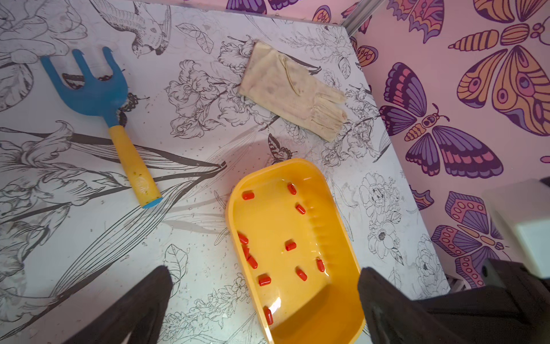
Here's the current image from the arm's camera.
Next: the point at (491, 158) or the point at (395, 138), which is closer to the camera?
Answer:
the point at (491, 158)
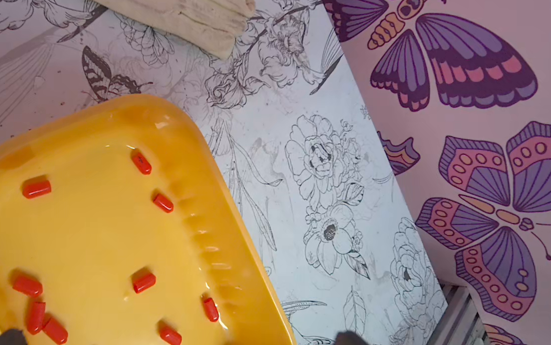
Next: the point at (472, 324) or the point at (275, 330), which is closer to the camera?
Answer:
the point at (275, 330)
